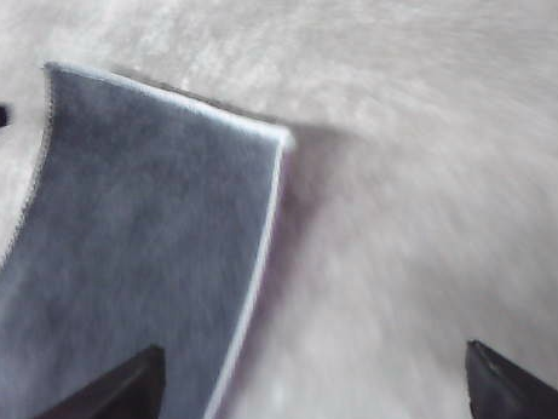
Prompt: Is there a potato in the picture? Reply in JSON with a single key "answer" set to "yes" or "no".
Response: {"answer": "no"}

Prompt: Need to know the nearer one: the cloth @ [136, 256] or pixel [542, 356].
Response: pixel [542, 356]

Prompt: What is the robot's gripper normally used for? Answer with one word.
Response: Grasping

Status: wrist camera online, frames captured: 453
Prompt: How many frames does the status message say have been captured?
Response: The status message says 453 frames have been captured.

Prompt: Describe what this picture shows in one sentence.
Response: A dark blue-grey cloth with pale edging lies on a light, fuzzy-looking surface, with dark gripper tips at the bottom corners.

